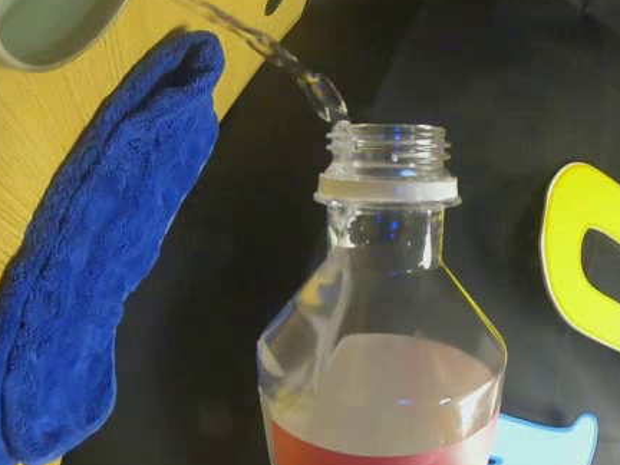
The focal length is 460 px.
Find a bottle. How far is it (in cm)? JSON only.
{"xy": [379, 349], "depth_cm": 9.3}
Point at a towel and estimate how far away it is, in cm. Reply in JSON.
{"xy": [42, 363], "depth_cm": 21.2}
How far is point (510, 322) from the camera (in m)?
0.561
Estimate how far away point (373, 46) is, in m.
0.544
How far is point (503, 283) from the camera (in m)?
0.593
